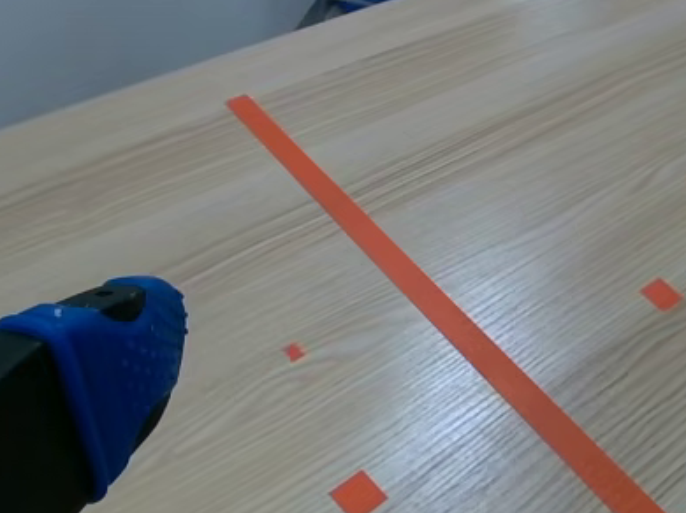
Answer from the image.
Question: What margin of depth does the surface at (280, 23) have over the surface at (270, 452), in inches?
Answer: 55.0

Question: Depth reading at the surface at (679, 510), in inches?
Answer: 11.8

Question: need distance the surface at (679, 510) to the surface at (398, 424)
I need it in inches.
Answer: 5.4

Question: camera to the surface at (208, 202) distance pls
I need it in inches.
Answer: 17.7

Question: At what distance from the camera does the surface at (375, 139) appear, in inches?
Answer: 19.2

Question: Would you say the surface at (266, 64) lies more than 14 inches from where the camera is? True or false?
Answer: True.

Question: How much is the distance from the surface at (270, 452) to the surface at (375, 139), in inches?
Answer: 9.5

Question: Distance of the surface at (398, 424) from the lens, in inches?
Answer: 13.3

